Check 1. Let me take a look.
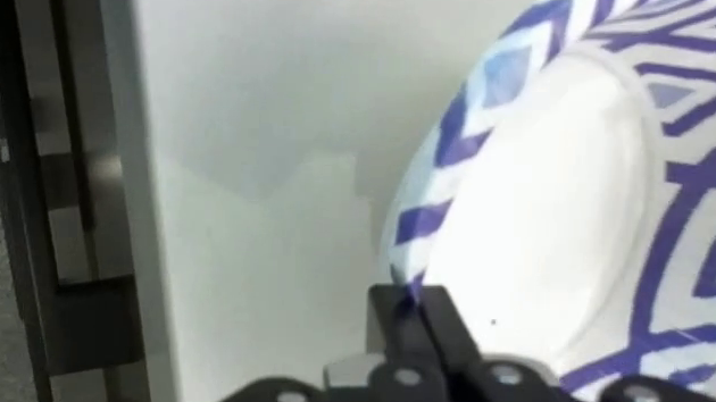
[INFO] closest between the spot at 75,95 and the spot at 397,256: spot at 397,256
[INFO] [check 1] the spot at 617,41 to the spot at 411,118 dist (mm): 54
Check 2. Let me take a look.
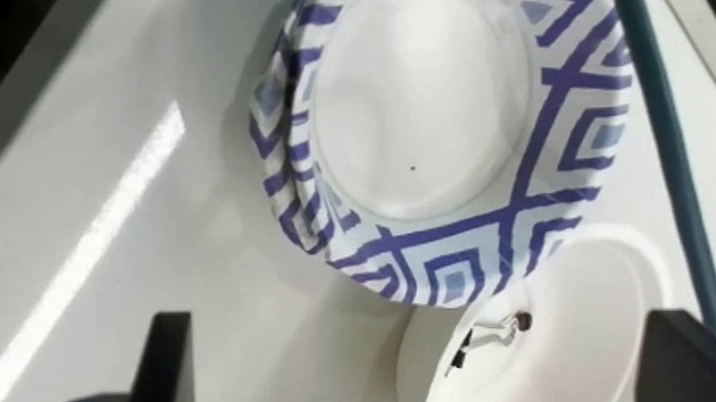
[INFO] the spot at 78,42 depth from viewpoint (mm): 262
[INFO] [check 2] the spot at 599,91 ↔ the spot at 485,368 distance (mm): 159
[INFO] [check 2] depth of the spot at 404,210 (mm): 349
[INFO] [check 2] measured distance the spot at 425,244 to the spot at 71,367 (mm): 146
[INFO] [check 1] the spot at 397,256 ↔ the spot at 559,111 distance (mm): 90
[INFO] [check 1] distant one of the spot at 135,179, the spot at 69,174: spot at 69,174
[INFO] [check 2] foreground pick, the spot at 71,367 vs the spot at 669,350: spot at 669,350
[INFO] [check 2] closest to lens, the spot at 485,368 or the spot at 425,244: spot at 425,244
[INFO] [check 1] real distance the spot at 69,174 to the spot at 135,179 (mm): 94
